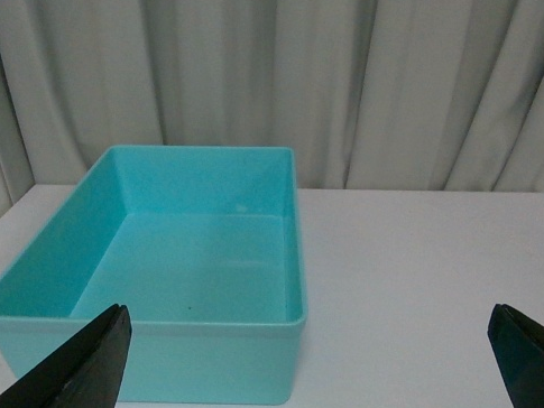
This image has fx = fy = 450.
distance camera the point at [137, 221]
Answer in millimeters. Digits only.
604
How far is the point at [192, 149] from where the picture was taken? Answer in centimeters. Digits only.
57.0
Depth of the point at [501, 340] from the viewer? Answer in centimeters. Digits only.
9.8
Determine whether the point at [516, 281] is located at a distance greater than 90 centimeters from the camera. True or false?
false
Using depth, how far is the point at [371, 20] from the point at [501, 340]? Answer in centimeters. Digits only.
53.4
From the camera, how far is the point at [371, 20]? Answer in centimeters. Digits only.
56.0
